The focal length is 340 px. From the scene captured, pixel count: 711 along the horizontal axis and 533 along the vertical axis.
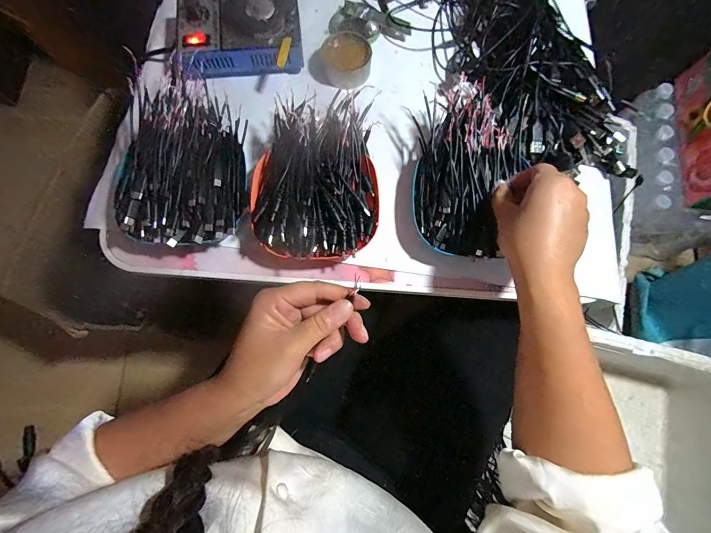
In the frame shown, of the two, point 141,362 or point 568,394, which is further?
point 141,362

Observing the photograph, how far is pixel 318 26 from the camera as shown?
47.2 cm

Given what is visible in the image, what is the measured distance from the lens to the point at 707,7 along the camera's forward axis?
691mm

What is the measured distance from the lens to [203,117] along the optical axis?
1.236 ft

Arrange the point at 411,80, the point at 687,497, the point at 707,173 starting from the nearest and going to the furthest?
the point at 411,80 < the point at 687,497 < the point at 707,173

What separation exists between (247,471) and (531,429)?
0.24 meters

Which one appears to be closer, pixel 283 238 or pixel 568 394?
pixel 568 394

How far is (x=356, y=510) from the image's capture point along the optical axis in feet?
0.89

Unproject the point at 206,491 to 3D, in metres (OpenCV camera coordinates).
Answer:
(-0.106, 0.160, 0.243)

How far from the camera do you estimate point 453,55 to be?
46.5 cm

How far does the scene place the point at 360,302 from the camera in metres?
0.28

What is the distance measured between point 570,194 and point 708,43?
0.81 m

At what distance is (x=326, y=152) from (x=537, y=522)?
36.9cm

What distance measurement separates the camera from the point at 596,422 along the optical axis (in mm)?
256

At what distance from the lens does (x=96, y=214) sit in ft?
1.30

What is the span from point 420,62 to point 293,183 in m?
0.27

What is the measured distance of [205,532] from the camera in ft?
0.71

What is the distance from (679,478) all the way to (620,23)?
0.92 meters

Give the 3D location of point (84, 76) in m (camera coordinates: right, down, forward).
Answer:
(-0.474, -0.334, 0.599)

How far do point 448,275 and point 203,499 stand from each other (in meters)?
0.30

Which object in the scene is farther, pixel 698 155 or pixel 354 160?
pixel 698 155

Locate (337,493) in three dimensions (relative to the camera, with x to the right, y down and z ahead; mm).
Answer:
(-15, 185, 279)

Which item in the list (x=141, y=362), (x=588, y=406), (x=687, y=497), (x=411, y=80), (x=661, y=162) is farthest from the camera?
(x=141, y=362)
